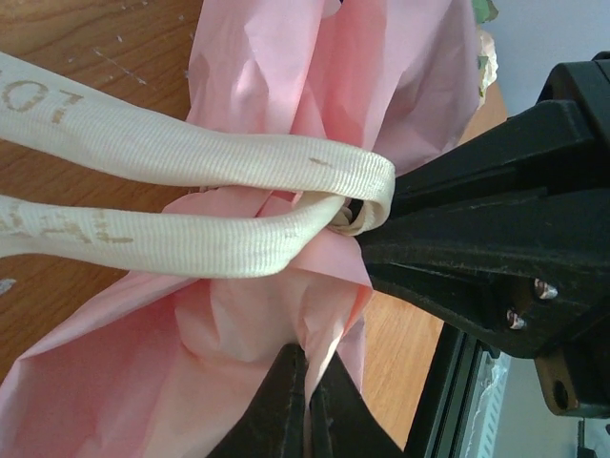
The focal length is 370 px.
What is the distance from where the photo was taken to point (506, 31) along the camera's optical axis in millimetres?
539

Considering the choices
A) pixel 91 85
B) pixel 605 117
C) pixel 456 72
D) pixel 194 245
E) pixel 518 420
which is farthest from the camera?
pixel 518 420

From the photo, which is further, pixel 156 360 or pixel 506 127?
pixel 156 360

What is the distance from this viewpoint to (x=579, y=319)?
0.095 metres

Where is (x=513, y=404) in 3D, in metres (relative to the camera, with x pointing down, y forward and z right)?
(0.206, 0.437, 0.251)

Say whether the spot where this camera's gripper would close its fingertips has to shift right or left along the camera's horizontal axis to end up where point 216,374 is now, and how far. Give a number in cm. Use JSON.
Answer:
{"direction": "left", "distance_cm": 3.0}

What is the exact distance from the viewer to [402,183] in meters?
0.110

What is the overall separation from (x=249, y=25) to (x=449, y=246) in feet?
0.259

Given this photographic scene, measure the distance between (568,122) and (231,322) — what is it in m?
0.106

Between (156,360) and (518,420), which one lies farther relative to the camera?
(518,420)

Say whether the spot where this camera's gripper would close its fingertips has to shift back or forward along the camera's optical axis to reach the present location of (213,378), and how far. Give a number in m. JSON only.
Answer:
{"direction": "forward", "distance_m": 0.030}

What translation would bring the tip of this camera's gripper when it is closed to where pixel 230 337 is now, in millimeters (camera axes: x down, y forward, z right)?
(-3, 15, -22)

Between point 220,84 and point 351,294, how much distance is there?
7.1 centimetres

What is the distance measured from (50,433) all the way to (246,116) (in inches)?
4.61

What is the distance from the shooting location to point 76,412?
0.402ft

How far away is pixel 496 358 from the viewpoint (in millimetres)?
406

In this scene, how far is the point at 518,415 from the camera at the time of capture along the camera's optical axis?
17.66 inches

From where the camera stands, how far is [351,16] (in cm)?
10.5

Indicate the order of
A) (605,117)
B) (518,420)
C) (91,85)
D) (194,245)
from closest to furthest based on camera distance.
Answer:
(194,245) → (605,117) → (91,85) → (518,420)

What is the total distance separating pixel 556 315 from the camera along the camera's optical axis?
0.324ft

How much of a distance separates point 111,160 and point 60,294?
0.073 m

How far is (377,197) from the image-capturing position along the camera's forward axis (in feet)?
0.292

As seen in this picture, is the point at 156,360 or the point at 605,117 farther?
the point at 156,360

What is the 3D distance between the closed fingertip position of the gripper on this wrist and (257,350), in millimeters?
17

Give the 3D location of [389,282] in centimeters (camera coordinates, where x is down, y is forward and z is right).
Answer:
(1.7, 11.8, 2.8)

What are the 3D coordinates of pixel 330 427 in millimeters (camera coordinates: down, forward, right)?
(31, 58, 4)

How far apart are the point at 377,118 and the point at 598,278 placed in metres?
0.063
